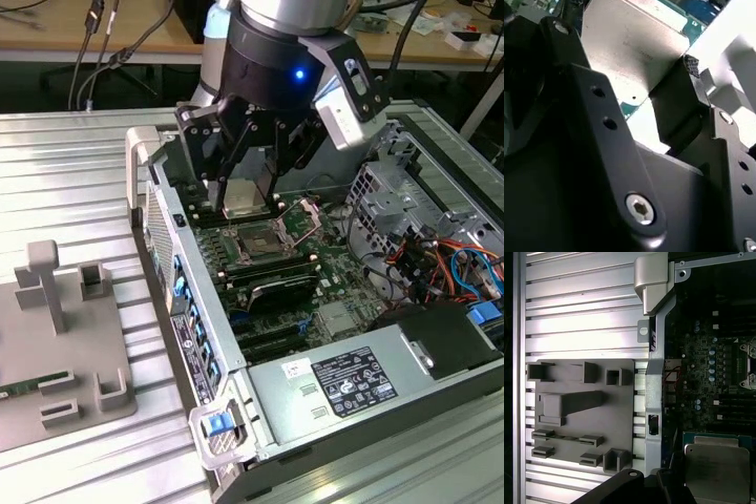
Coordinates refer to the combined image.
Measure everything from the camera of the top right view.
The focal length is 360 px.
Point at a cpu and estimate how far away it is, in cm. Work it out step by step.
Position in the image: (634, 38)
Opposite edges: (587, 3), (666, 70)
Apparent span = sqrt((666 - 587)^2 + (70 - 3)^2) = 104 px
Real span: about 4.7 cm
Distance = focal length * real span / apparent span = 360 * 4.7 / 104 = 16.3 cm
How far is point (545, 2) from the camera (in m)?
0.331
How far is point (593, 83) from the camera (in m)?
0.092
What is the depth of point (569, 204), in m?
0.072
